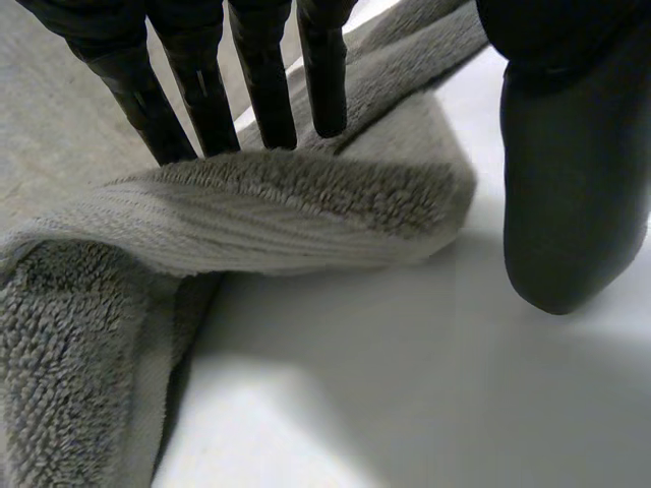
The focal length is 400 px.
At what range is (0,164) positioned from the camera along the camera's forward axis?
1.779 feet

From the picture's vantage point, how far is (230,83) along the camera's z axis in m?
0.721

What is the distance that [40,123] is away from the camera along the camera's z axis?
1.850ft

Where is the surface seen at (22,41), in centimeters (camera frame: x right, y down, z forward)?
(-41.9, -28.5, 54.8)

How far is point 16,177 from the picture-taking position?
55.3 centimetres

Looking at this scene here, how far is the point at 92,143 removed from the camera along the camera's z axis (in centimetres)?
60.3

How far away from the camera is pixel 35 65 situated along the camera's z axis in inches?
21.92

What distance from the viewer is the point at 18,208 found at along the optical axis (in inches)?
21.91

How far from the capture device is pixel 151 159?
0.656 meters

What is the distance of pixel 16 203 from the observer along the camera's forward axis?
555mm
